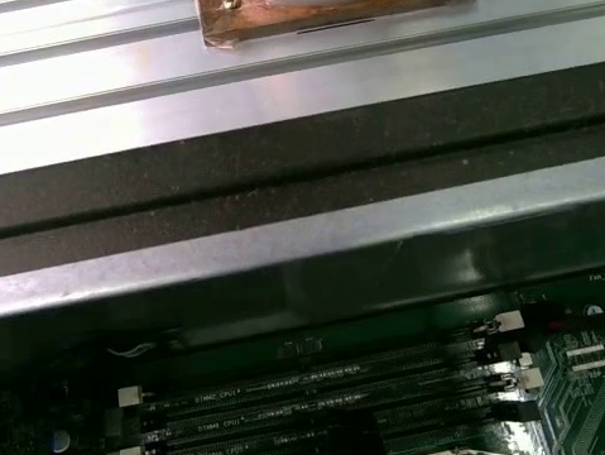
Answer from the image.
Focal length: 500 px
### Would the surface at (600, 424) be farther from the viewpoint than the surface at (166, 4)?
No.

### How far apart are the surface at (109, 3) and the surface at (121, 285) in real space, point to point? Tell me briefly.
Somewhere around 283 millimetres.

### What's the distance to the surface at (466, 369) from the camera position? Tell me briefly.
Somewhere near 196 millimetres.

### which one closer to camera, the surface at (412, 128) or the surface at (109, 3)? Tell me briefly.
Looks like the surface at (412, 128).

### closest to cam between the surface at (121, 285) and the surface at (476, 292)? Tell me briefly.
The surface at (121, 285) is closer to the camera.

